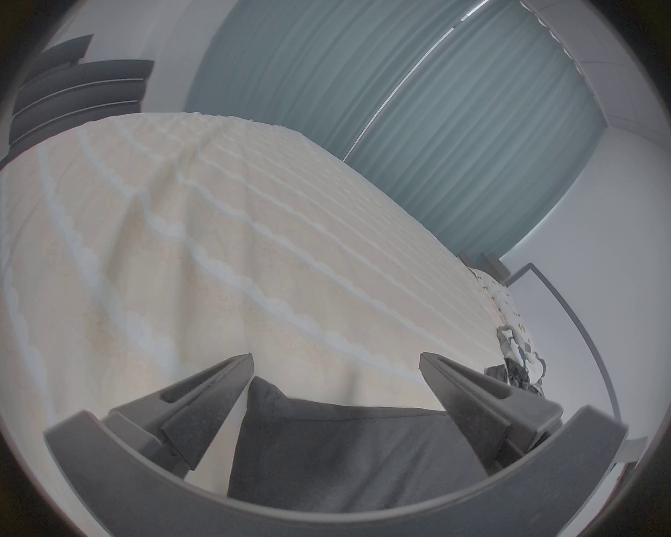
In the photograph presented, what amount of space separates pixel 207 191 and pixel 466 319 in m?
0.61

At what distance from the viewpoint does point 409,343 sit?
0.21m

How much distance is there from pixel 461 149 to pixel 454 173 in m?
0.20

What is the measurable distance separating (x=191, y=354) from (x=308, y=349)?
0.08 meters

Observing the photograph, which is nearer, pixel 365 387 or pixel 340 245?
pixel 365 387

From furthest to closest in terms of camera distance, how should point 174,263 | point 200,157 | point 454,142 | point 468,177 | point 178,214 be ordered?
point 468,177, point 454,142, point 200,157, point 178,214, point 174,263

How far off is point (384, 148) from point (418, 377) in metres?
1.44

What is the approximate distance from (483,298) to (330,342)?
1.04 metres

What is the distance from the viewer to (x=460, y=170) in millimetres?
1135

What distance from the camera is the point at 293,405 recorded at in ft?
0.33

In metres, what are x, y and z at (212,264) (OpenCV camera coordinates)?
(-0.100, -0.004, 0.131)

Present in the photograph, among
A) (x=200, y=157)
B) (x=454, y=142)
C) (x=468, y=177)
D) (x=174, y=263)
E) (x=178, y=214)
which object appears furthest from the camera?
(x=468, y=177)

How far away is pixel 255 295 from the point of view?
0.459 feet

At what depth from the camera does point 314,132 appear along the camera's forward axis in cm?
116.7

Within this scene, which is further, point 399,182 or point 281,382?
point 399,182

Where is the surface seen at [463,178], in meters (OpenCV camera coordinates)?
(1.024, -0.724, 1.163)

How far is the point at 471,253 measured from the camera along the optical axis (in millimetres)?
1517

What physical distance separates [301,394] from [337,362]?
43 millimetres

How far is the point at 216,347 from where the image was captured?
98 millimetres

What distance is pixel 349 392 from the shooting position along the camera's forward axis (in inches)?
5.07

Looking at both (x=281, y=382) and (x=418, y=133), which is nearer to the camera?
(x=281, y=382)

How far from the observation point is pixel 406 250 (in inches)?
18.53

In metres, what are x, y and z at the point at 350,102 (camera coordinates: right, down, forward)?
(0.111, -1.194, 1.013)
